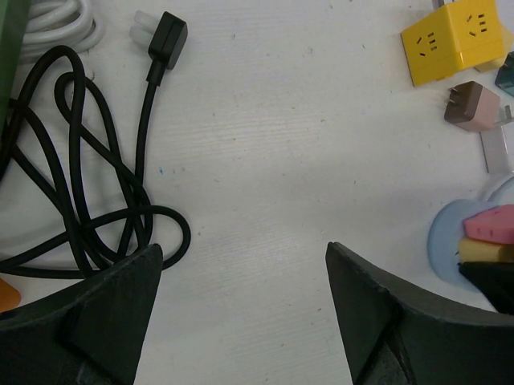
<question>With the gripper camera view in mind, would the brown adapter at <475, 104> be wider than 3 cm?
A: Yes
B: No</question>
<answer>A</answer>
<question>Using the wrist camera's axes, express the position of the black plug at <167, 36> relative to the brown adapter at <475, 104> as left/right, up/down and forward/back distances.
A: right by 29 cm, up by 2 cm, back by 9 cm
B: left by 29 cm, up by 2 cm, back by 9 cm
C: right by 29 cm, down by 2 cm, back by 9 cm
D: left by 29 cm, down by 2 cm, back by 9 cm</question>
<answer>B</answer>
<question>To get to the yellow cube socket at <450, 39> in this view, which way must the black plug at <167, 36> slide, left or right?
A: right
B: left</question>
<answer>A</answer>
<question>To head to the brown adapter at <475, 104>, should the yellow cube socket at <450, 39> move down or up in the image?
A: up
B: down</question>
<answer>B</answer>
